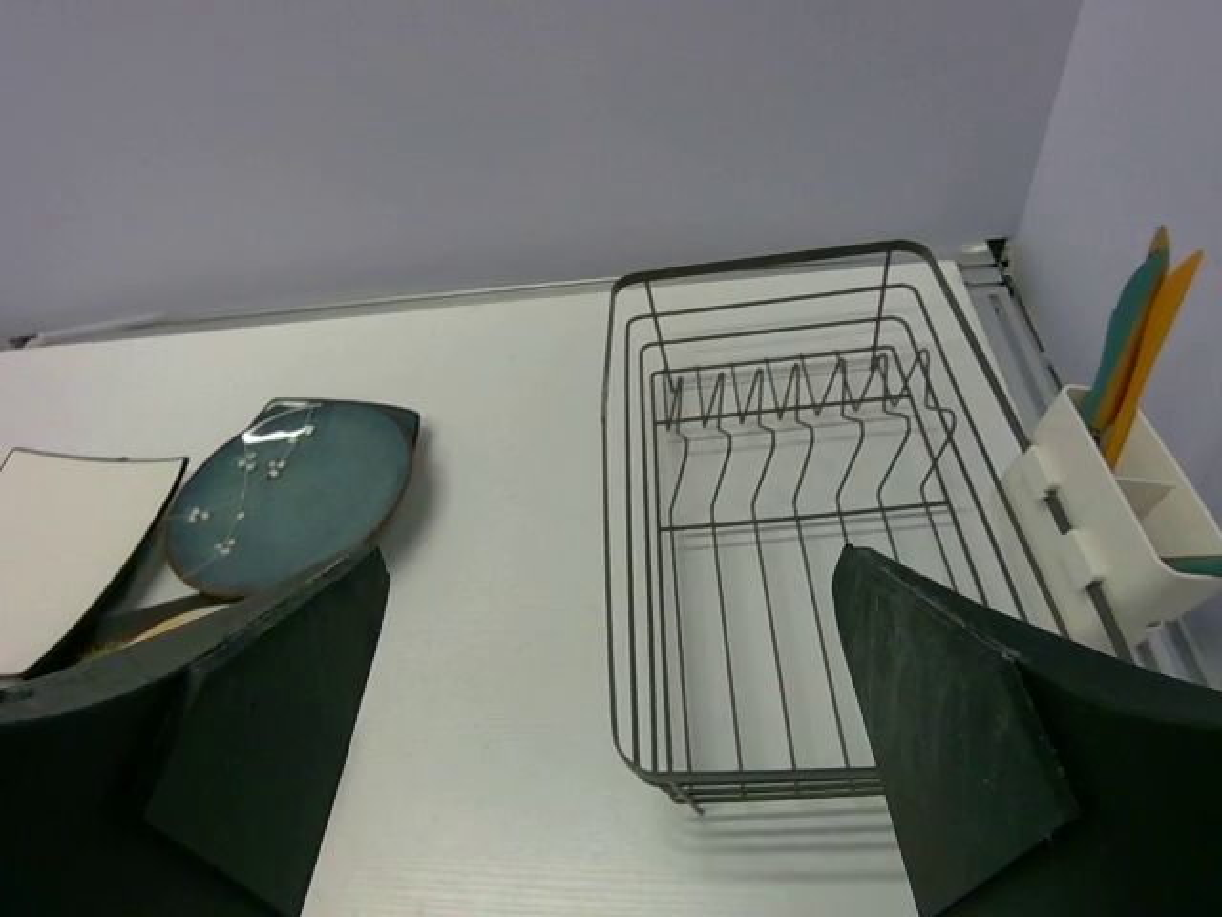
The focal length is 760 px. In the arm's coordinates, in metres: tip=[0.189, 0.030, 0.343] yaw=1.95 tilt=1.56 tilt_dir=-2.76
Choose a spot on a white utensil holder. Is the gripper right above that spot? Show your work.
White utensil holder: at (1114, 549)
Where the gripper would land: (711, 899)
Offset right in the picture ≈ 0.218 m
Offset up in the picture ≈ 0.125 m
Picture right, in the arm's axes = (cos(yaw), sin(yaw)) = (cos(1.95), sin(1.95)) = (-0.370, 0.929)
Picture up, in the arm's axes = (-sin(yaw), cos(yaw)) = (-0.929, -0.370)
Move = offset right · picture right + offset up · picture up = 0.218 · (-0.370, 0.929) + 0.125 · (-0.929, -0.370) = (-0.197, 0.156) m
Goal = tip + move = (0.189, 0.030) + (-0.197, 0.156) = (-0.008, 0.186) m
Length of the move = √((-0.197)² + 0.156²) = 0.251 m
Lined up (within 0.02 m)? 0.251 ≥ 0.02, so no
